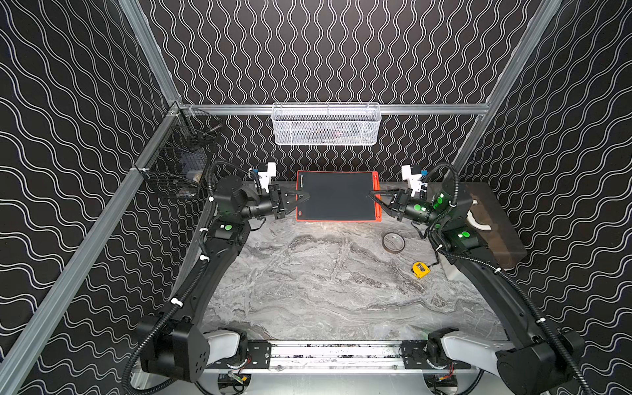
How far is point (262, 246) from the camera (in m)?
1.007
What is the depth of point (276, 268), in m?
0.943
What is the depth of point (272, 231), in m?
1.050
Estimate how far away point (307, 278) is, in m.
0.919
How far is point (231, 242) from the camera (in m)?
0.532
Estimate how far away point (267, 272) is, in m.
0.935
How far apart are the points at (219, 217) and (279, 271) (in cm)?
42.3
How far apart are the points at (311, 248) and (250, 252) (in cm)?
24.7
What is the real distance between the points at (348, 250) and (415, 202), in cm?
44.6
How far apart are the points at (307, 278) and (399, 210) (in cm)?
48.3
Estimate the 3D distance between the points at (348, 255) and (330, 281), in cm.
13.2
